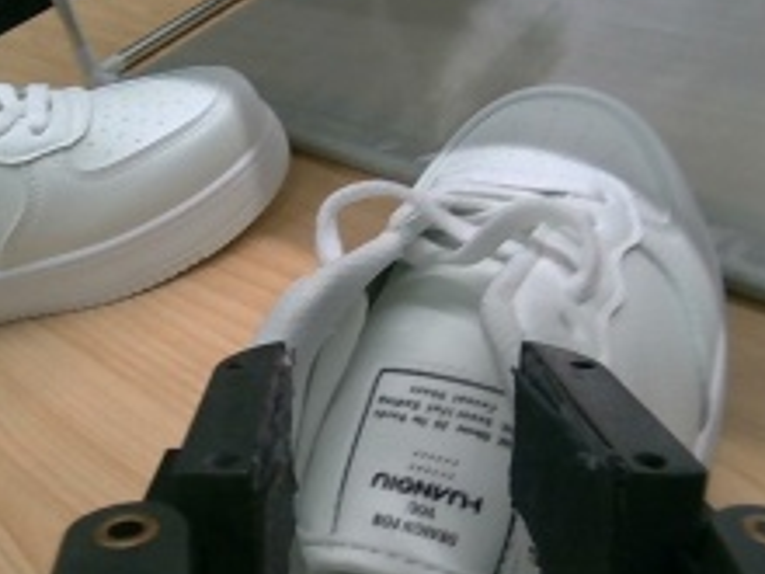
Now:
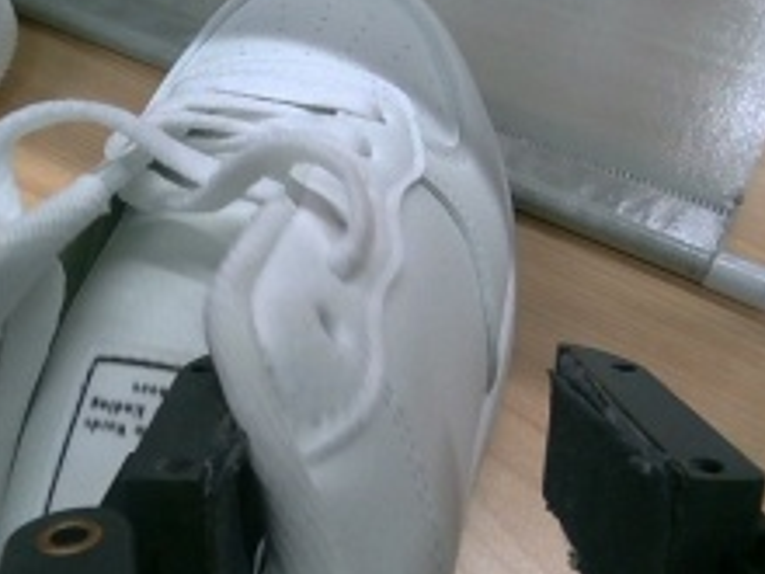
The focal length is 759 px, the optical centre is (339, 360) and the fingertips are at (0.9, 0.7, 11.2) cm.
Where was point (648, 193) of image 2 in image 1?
out of view
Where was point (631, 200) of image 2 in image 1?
out of view
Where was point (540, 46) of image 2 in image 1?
[747, 149]
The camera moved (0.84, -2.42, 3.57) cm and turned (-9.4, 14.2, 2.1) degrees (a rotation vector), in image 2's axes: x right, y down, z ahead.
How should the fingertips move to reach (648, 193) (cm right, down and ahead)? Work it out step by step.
Match in image 1: out of view, so can't triangulate
Estimated depth ≈ 23.8 cm
Right of the camera = (x - centre x) * depth / focal length = (648 - 339) * 23.8 / 759 = 9.7 cm
Down from the camera = (y - centre y) * depth / focal length = (193 - 360) * 23.8 / 759 = -5.2 cm
From the fingertips = (right, down, depth) - fingertips = (9.7, -5.2, 23.8) - (0.9, 0.7, 11.2) = (8.8, -5.9, 12.6) cm
Is that point where the fingertips would close? no
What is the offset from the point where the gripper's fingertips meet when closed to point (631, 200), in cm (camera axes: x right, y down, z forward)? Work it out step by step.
Match in image 1: out of view, so can't triangulate
Estimated depth ≈ 23.5 cm
Right of the camera = (x - centre x) * depth / focal length = (631 - 339) * 23.5 / 759 = 9.0 cm
Down from the camera = (y - centre y) * depth / focal length = (200 - 360) * 23.5 / 759 = -5.0 cm
From the fingertips = (right, down, depth) - fingertips = (9.0, -5.0, 23.5) - (0.9, 0.7, 11.2) = (8.1, -5.7, 12.3) cm
Is that point where the fingertips would close? no
